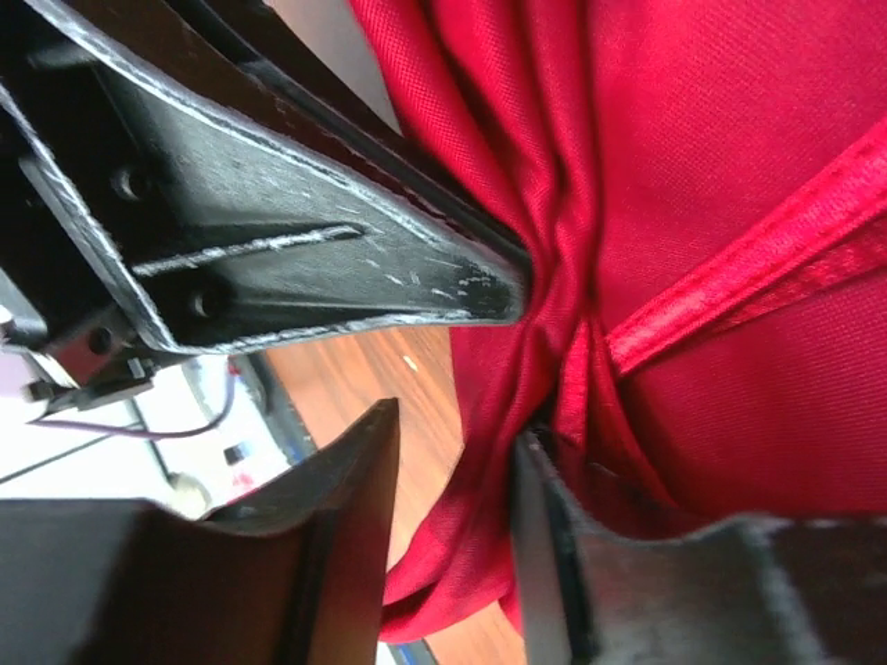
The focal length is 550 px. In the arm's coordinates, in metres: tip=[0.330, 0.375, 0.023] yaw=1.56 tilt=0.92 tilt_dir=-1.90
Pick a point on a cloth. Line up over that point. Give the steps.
Cloth: at (679, 153)
Going straight down, the gripper lands at: (453, 404)
Gap right in the picture ≈ 0.042 m
Gap up in the picture ≈ 0.076 m
Picture right, in the arm's axes = (cos(yaw), sin(yaw)) = (cos(1.56), sin(1.56)) = (0.011, 1.000)
Picture up, in the arm's axes = (-sin(yaw), cos(yaw)) = (-1.000, 0.011)
Move = gap right · picture right + gap up · picture up = 0.042 · (0.011, 1.000) + 0.076 · (-1.000, 0.011) = (-0.076, 0.043) m
New position = tip + move = (0.330, 0.375) + (-0.076, 0.043) = (0.254, 0.418) m
Distance to move = √((-0.076)² + 0.043²) = 0.087 m
Lined up already (within 0.02 m)? 0.087 ≥ 0.02, so no
